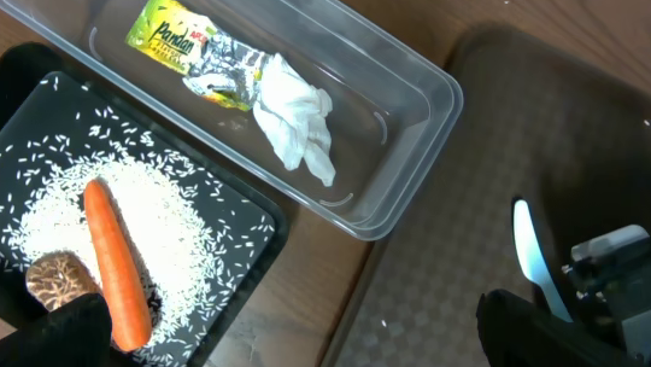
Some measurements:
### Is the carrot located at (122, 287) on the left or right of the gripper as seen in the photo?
left

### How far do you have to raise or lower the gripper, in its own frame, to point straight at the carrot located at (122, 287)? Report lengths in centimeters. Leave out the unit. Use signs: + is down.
14.7

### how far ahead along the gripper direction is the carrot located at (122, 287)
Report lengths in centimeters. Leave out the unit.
16.8

